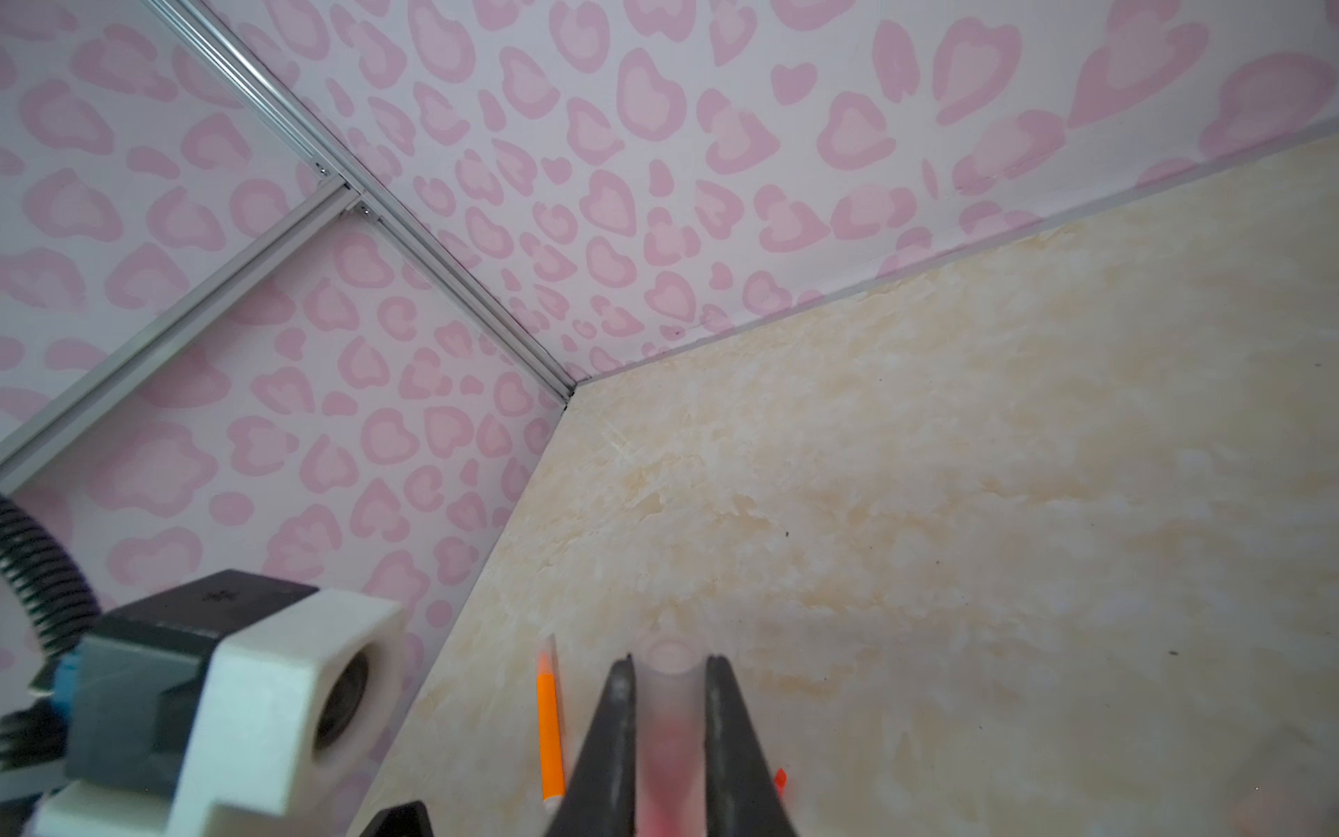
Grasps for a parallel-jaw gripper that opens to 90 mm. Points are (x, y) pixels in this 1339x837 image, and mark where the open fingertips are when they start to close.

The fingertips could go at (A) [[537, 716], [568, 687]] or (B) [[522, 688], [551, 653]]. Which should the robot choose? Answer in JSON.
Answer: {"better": "A", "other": "off_balance"}

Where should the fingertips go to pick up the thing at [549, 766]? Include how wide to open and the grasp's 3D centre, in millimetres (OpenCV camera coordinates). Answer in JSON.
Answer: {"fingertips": [[535, 751], [575, 718]], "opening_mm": 44, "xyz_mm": [-88, 236, 375]}

